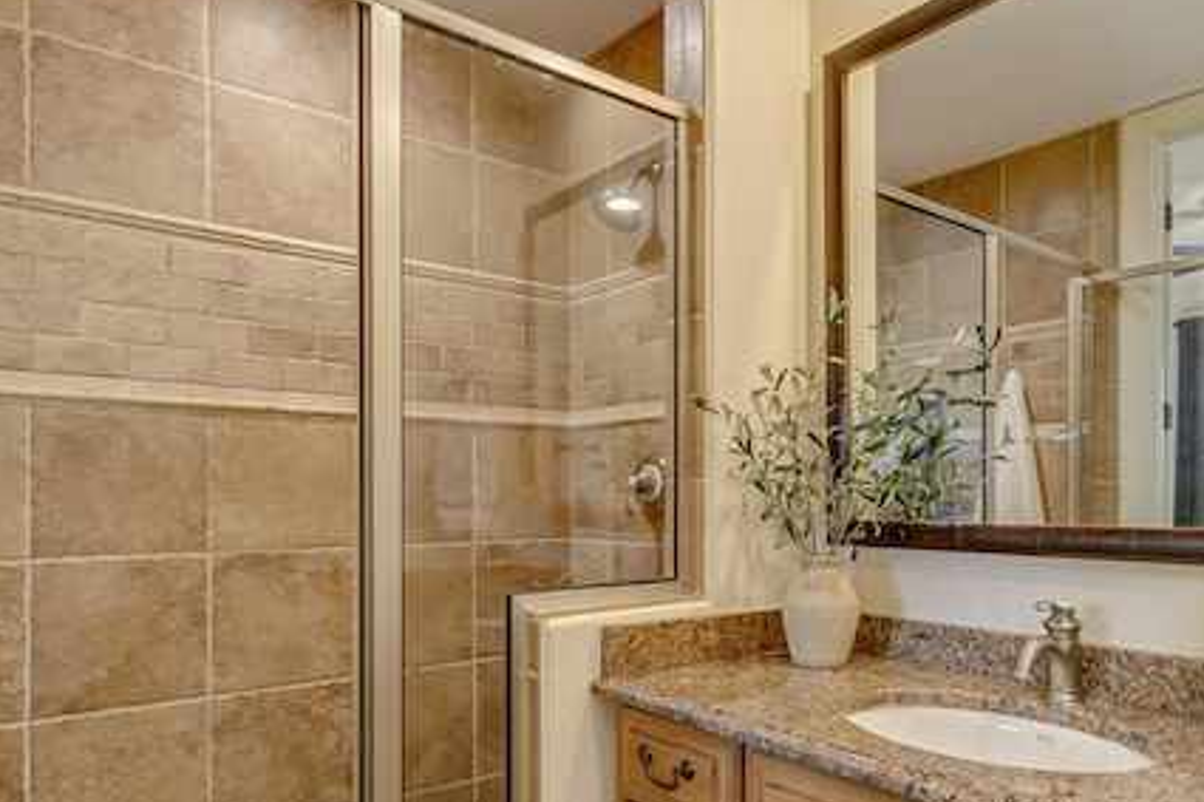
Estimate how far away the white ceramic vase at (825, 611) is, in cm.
152.9
